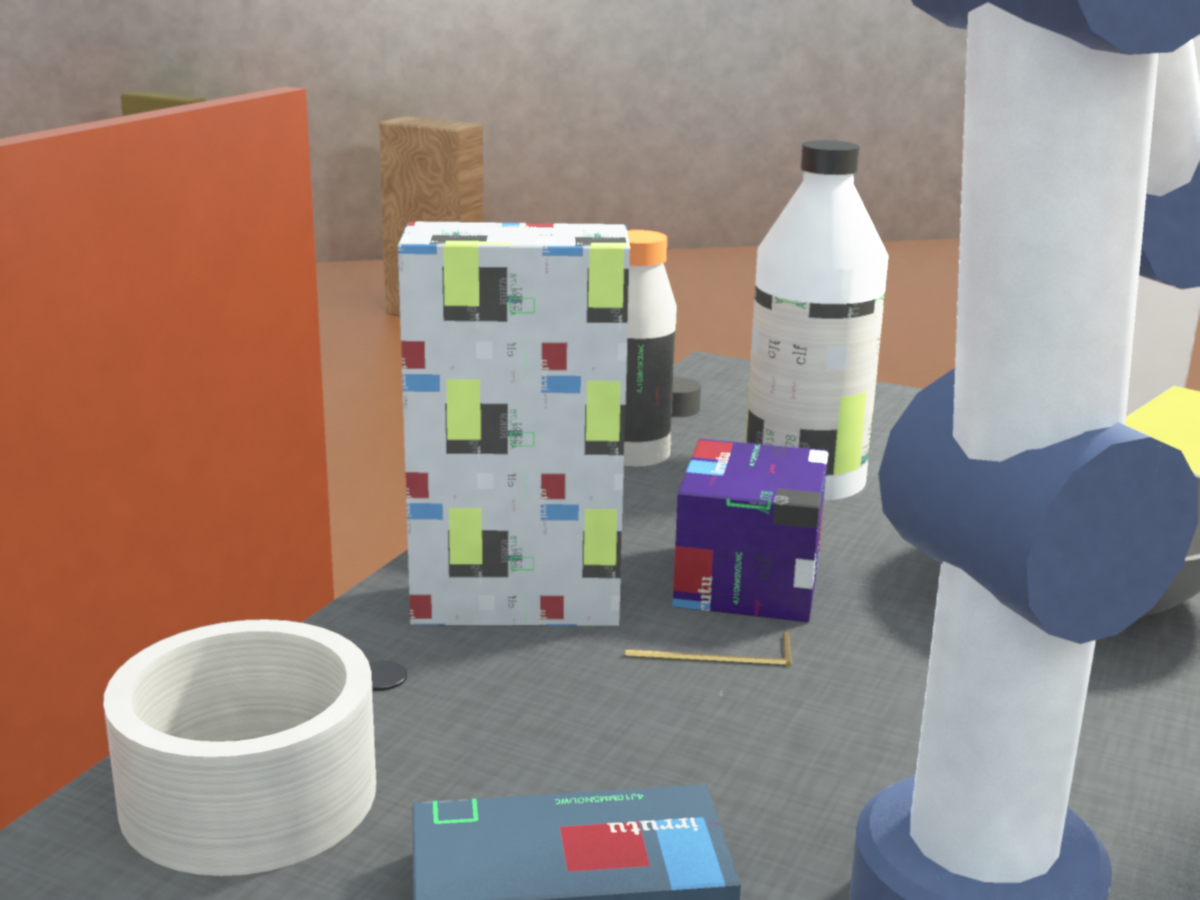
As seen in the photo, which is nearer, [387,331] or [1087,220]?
[1087,220]

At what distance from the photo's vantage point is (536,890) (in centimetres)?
45.3

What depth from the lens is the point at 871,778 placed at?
551 millimetres

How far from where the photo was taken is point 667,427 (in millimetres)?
839

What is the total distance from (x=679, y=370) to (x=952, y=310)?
2.513 meters

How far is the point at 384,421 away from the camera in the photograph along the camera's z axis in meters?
2.622

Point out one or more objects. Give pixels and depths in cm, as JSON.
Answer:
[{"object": "coin", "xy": [387, 675], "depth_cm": 61.0}, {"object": "bottle", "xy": [819, 321], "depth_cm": 75.6}]

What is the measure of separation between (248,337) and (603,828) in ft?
2.400

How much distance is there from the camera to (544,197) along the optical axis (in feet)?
12.272

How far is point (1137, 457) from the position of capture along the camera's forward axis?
15.05 inches

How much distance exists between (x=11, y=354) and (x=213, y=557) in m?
0.273

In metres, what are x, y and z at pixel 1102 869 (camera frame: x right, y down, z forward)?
(0.157, 0.131, 0.449)

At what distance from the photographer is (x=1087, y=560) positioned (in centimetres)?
38.8

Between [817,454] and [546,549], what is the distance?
5.85 inches

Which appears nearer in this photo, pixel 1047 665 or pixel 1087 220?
pixel 1087 220

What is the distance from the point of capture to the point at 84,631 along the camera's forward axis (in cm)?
102.1

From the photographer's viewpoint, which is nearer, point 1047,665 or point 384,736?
point 1047,665

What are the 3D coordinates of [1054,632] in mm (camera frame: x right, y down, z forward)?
(124, 50, 392)
